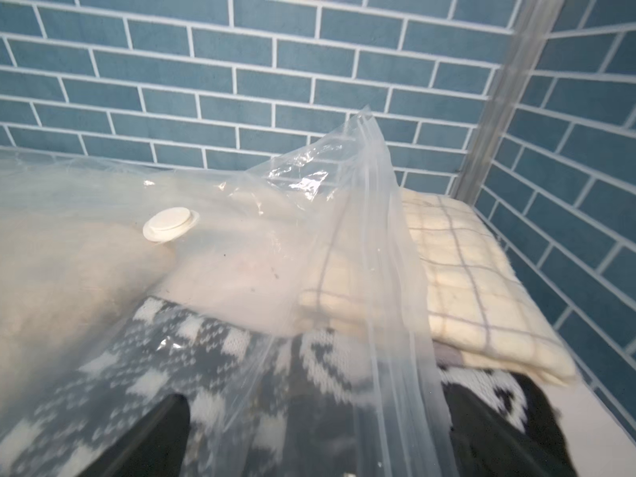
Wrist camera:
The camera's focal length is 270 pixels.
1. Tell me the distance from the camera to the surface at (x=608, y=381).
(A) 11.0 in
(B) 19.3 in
(A) 11.0 in
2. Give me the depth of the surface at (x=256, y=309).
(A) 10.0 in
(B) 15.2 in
(A) 10.0 in
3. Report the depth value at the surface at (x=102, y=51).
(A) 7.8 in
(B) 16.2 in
(B) 16.2 in
